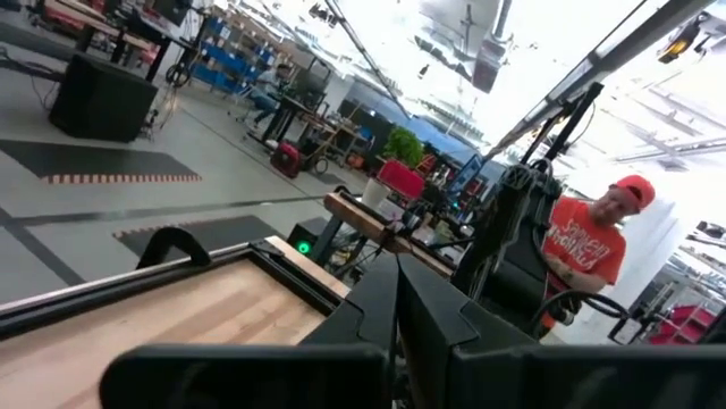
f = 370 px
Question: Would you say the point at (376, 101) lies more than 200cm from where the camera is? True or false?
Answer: True

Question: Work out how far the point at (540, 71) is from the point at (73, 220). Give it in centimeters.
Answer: ~486.4cm

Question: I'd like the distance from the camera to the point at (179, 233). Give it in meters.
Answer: ~0.584m

